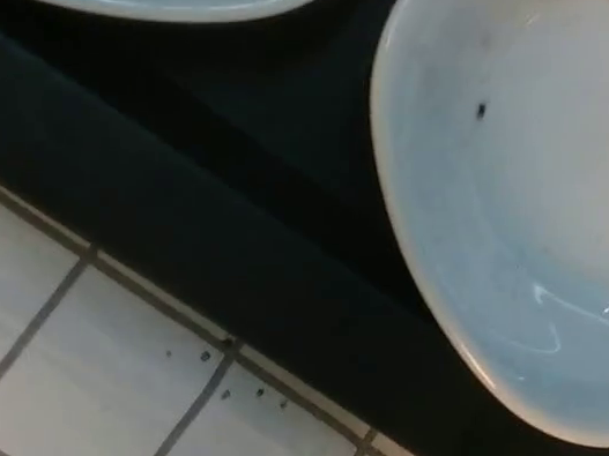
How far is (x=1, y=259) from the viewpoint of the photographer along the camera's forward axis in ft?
0.771

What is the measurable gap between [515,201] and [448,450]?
0.203ft

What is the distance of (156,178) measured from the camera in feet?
0.701

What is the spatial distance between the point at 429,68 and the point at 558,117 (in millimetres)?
41

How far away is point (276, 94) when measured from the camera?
23.9cm

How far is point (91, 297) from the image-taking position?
9.41 inches

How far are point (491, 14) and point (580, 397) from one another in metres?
0.090

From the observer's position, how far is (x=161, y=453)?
24.5 centimetres

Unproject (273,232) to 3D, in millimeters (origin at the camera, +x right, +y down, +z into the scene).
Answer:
(-6, 1, 219)

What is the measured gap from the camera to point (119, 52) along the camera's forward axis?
231mm

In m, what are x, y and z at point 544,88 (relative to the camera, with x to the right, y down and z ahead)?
(0.058, -0.034, 0.248)

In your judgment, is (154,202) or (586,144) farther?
(586,144)

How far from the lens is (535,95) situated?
0.248 m

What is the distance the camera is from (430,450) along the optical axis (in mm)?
228

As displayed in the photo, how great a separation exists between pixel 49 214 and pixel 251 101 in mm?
53

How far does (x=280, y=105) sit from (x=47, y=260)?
61 mm

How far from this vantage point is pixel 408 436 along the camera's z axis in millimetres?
227

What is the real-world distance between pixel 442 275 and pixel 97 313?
0.077m

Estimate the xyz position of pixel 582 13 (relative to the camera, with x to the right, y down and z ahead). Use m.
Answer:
(0.068, -0.052, 0.248)
